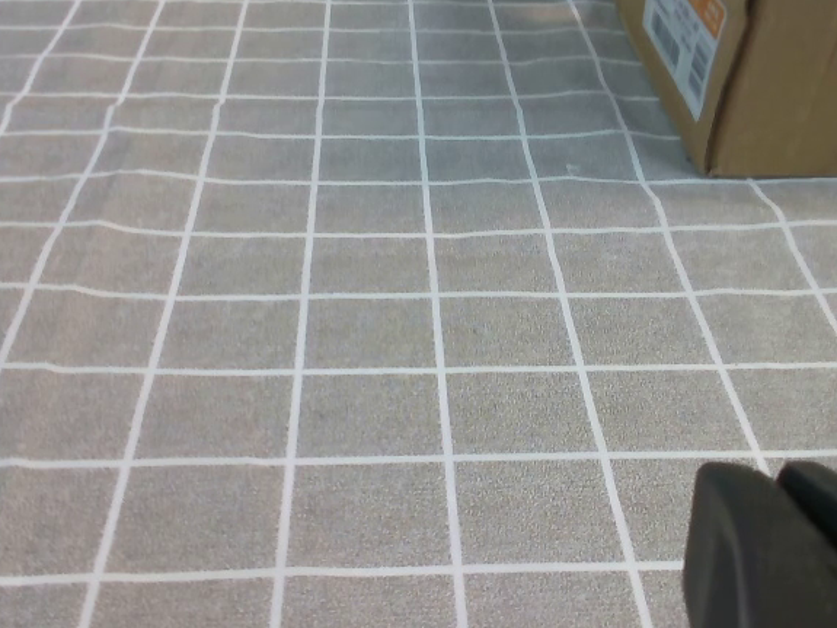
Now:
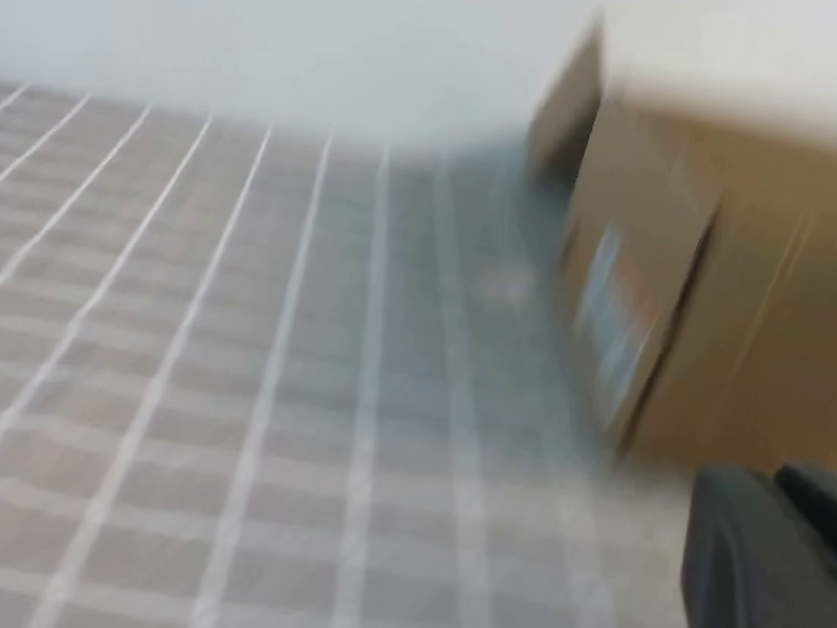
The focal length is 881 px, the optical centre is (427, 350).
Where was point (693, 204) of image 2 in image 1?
out of view
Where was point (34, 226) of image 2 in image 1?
[46, 34]
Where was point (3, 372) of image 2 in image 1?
[47, 181]
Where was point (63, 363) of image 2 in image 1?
[105, 159]
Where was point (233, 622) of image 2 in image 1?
[321, 383]
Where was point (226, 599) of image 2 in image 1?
[310, 363]
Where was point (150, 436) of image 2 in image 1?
[203, 222]
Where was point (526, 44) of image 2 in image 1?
out of view
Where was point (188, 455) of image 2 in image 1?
[247, 232]
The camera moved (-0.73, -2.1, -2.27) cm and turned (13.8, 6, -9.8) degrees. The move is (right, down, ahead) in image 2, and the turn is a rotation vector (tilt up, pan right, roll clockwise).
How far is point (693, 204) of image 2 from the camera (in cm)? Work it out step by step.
Match in image 1: out of view, so can't triangulate
Depth ≈ 39.0 cm
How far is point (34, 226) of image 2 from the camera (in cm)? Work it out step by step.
Match in image 1: (46, 34)
Lens distortion: small
With the camera's turn undone = (46, 34) rotated by (-13.8, -6, 9.8) degrees = (2, 183)
Disparity in y = 183 − 226 = -43 px
Pixels from centre = 183 − 350 = -167 px
Depth = (focal length × move down − pixels from centre × move ahead) / disparity = (881 × (-2.1) − (-167) × (-2.27)) / (-43) = (-1850.1 − 379.09) / (-43) = -2229.19 / (-43) = 51.8 cm
